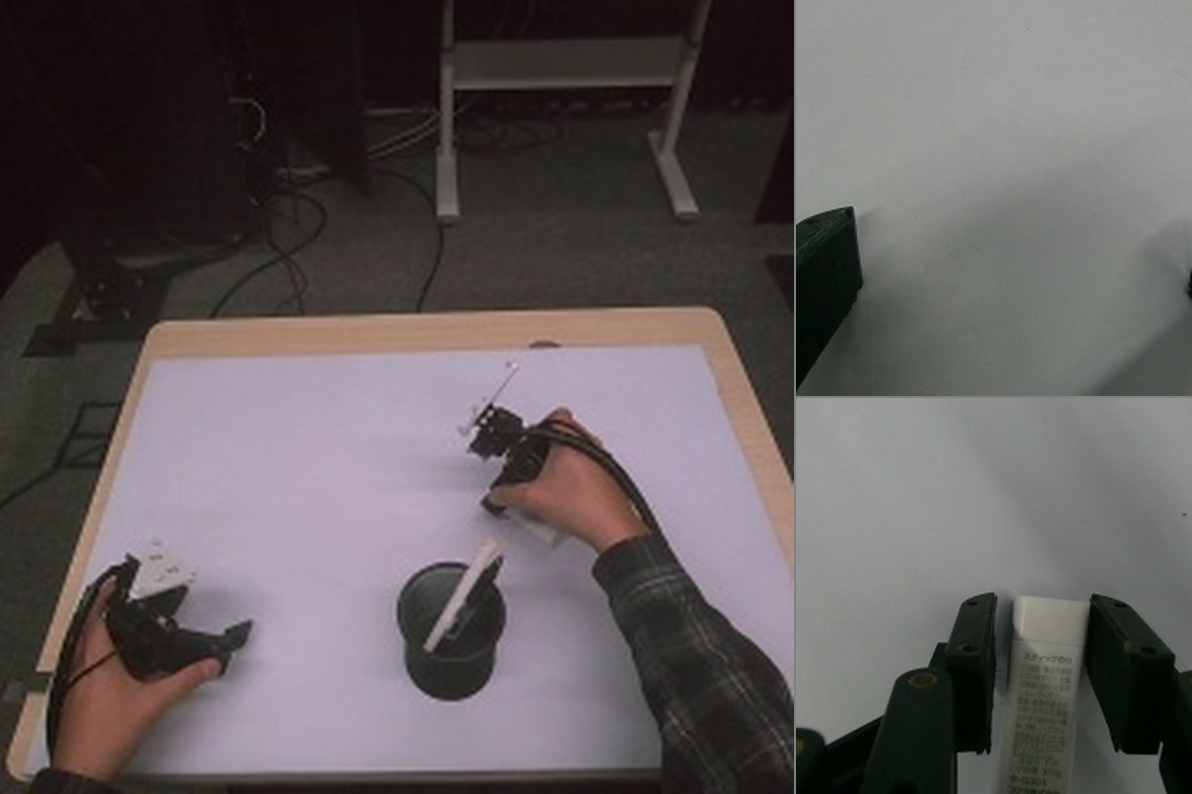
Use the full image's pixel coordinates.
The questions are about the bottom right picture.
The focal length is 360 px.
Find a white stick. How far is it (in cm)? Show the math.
Position in the image: (1044, 677)
Edges: (1009, 694), (1076, 699)
Size in pixels = √((1076 - 1009)² + (699 - 694)²) = 67 px
Real size ≈ 1.8 cm
Distance from the camera = focal length · real size / size in pixels = 360 · 1.8 / 67 = 9.7 cm
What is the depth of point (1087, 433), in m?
0.117
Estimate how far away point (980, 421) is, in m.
0.116
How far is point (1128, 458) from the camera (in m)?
0.117
